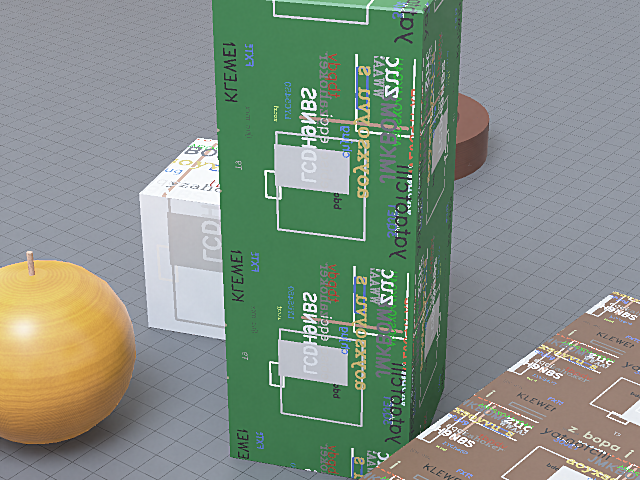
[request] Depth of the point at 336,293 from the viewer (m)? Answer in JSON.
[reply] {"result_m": 0.505}
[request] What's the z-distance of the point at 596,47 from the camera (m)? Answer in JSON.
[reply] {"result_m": 1.020}
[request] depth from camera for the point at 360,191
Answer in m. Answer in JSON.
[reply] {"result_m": 0.483}
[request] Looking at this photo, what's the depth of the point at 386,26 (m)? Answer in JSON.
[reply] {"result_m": 0.453}
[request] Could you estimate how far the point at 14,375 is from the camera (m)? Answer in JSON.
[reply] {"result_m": 0.523}
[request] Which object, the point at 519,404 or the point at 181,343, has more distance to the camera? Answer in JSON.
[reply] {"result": "point at 181,343"}
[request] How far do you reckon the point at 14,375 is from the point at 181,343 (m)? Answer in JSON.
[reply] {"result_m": 0.126}
